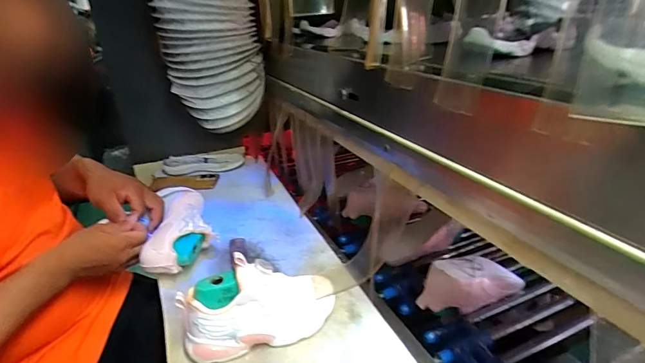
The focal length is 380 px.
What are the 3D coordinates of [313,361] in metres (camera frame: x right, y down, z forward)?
(-0.011, 0.219, 0.456)

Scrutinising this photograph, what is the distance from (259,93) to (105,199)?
0.407 meters

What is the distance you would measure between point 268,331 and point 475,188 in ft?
0.964

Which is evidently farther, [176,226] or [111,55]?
[111,55]

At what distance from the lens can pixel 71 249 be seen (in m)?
0.546

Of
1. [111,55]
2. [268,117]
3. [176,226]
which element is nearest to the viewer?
[176,226]

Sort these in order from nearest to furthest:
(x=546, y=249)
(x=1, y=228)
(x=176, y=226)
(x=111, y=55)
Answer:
(x=546, y=249) < (x=1, y=228) < (x=176, y=226) < (x=111, y=55)

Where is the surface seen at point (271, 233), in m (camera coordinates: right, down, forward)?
(-0.098, 0.099, 0.717)

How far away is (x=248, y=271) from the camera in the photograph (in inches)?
18.04

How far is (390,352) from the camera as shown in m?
0.454

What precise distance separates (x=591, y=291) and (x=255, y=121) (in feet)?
2.872

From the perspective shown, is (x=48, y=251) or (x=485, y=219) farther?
(x=48, y=251)

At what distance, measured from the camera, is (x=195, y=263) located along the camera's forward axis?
25.43 inches

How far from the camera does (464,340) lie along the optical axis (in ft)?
1.714

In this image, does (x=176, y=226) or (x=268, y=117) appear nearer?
(x=176, y=226)

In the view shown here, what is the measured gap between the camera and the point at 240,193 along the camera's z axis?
0.890 metres

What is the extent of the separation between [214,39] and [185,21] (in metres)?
0.061

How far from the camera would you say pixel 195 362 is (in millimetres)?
450

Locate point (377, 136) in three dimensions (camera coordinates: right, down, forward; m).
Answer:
(0.073, -0.059, 0.498)

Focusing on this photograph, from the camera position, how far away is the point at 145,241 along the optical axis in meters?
0.605

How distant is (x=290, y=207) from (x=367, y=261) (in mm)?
311

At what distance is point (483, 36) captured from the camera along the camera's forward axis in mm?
467

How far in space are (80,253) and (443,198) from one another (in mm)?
511
